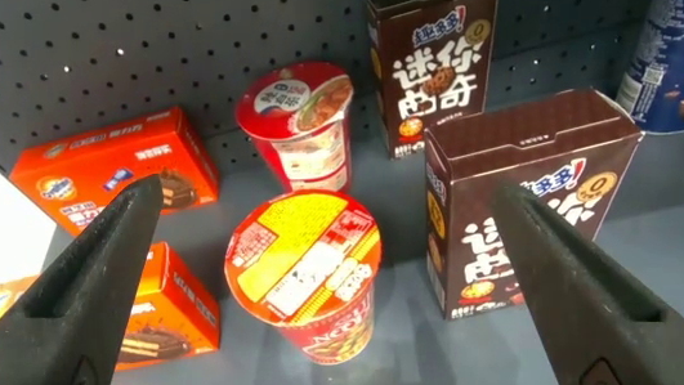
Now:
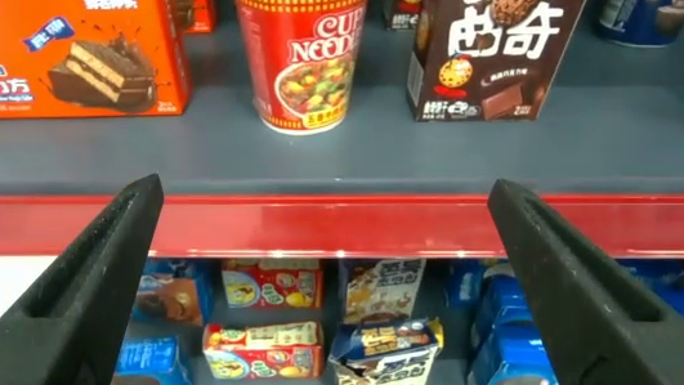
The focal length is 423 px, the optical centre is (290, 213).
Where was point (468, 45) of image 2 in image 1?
[485, 274]
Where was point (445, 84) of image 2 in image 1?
[468, 297]
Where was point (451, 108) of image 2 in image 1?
[479, 308]
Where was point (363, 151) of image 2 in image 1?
[401, 381]
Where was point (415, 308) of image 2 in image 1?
hidden
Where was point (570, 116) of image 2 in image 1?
hidden
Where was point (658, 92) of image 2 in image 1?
out of view
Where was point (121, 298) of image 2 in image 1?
on the gripper
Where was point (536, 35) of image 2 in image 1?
hidden
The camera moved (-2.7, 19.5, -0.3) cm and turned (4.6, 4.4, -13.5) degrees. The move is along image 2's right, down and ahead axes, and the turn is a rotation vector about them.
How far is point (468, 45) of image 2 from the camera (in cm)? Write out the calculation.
In image 1: (485, 274)
Lens distortion: small
Without the rotation = (485, 274) rotated by (-4.6, -4.4, 13.5) degrees = (427, 346)
Disparity in y = 346 - 45 = 301 px
Pixels from centre = 346 - 213 = 133 px
Depth = (focal length * move down - pixels from centre * move ahead) / disparity = (423 * 19.5 - 133 * (-0.3)) / 301 = (8248.5 - (-39.9)) / 301 = 8288.4 / 301 = 27.5 cm
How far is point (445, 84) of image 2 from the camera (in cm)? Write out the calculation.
In image 1: (468, 297)
Lens distortion: small
Without the rotation = (468, 297) rotated by (-4.6, -4.4, 13.5) degrees = (407, 366)
Disparity in y = 366 - 84 = 282 px
Pixels from centre = 366 - 213 = 153 px
Depth = (focal length * move down - pixels from centre * move ahead) / disparity = (423 * 19.5 - 153 * (-0.3)) / 282 = (8248.5 - (-45.9)) / 282 = 8294.4 / 282 = 29.4 cm
